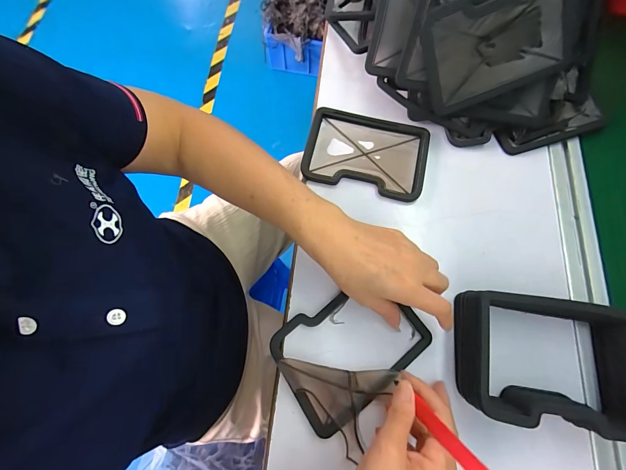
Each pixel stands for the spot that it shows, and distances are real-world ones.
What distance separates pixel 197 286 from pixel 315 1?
1.536 meters

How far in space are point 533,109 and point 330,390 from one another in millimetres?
396

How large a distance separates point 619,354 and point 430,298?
0.197 metres

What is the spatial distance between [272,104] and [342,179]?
1.522m

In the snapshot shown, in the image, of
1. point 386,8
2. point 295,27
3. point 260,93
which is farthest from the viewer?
point 260,93

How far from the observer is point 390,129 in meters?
0.400

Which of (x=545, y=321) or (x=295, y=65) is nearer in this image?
(x=545, y=321)

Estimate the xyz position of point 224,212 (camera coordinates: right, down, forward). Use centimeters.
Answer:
(-15.8, -4.0, 55.4)

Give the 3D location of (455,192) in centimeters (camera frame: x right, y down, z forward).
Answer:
(17.1, -5.1, 37.3)

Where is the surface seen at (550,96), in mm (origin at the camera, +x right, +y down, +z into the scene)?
(285, -166, 372)

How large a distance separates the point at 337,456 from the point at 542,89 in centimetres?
45.2

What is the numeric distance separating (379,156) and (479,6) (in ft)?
0.576

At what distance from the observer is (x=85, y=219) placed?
0.211 m

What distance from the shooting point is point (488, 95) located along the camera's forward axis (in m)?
0.353

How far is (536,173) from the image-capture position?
0.384 m

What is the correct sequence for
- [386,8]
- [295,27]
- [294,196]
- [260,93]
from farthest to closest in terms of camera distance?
[260,93] > [295,27] > [386,8] > [294,196]

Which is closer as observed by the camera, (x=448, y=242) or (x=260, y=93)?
(x=448, y=242)

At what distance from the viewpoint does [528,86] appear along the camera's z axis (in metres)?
0.353

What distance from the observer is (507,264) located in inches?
13.68

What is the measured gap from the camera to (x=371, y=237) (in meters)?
0.275

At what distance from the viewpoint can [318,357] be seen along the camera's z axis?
1.024 ft

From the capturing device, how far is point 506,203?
1.210 ft

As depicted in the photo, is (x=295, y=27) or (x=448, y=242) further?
(x=295, y=27)
